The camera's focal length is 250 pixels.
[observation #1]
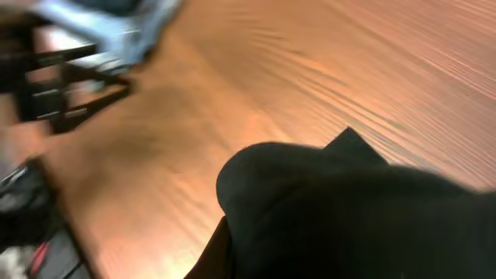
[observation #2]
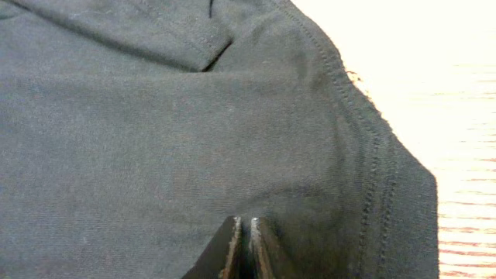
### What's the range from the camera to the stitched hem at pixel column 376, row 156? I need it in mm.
105 mm

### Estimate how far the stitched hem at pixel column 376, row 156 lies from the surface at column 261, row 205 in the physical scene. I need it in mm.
52 mm

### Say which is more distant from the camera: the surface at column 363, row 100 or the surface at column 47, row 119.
The surface at column 47, row 119

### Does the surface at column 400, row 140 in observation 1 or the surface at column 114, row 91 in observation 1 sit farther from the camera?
The surface at column 400, row 140 in observation 1

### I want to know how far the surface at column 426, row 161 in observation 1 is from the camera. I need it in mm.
320 mm

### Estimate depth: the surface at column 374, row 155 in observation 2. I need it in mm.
105 mm

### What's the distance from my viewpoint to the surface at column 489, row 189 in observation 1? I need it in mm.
296 mm

